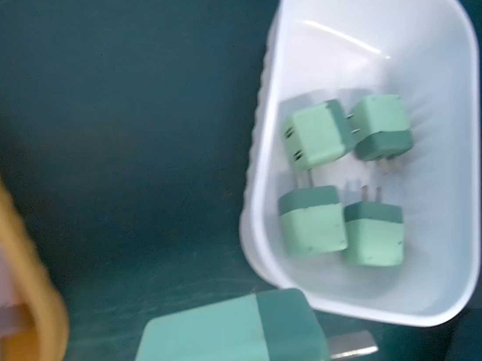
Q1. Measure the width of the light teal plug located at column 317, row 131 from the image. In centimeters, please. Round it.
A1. around 5 cm

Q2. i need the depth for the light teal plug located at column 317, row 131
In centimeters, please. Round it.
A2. around 22 cm

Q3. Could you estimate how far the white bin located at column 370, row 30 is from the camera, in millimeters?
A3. around 263 mm

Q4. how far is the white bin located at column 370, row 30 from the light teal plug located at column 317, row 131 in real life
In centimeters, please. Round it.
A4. around 12 cm

